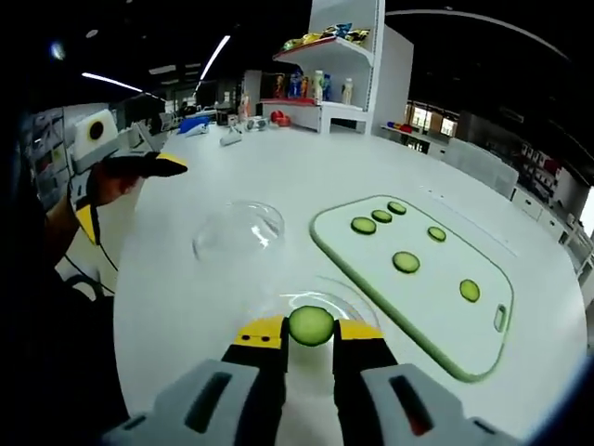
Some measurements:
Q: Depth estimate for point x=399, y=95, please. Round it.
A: 2.44 m.
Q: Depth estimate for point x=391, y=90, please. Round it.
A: 2.29 m.
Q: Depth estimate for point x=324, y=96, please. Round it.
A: 1.09 m.
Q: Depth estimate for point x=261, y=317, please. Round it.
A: 0.14 m.
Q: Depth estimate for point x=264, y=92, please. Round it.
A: 5.24 m.
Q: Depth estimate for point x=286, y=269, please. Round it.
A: 0.19 m.
